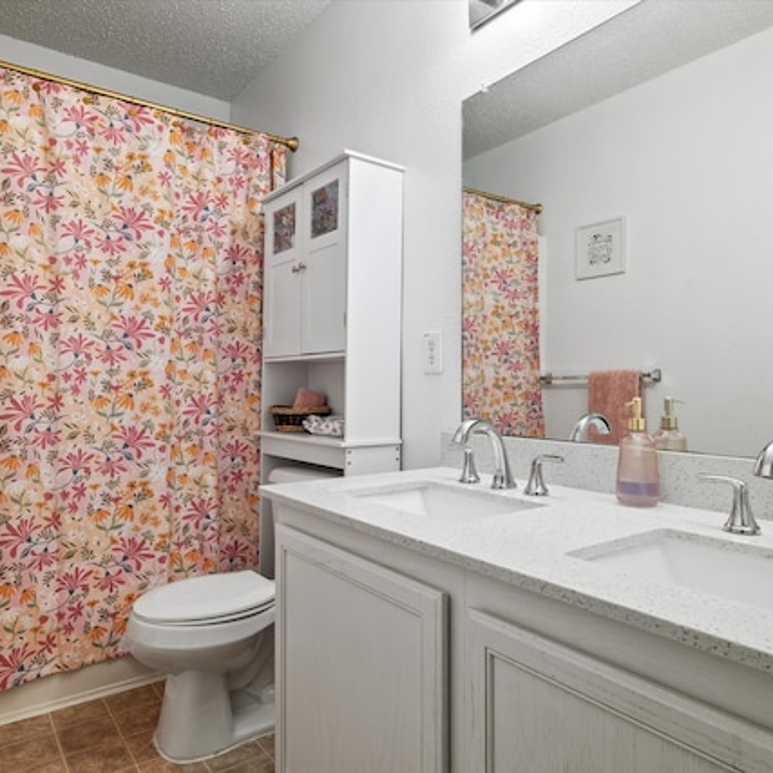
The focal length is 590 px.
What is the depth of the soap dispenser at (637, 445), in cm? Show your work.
Edge pixels: (638, 396), (637, 507)
Real size ≈ 21.6 cm
Size in pixels = √((638 - 637)² + (507 - 396)²) = 111 px
Depth = focal length · real size / size in pixels = 590 · 21.6 / 111 = 114.8 cm
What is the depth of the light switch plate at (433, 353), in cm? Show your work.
Edge pixels: (432, 331), (433, 374)
Real size ≈ 13.0 cm
Size in pixels = √((433 - 432)² + (374 - 331)²) = 43 px
Depth = focal length · real size / size in pixels = 590 · 13.0 / 43 = 178.4 cm
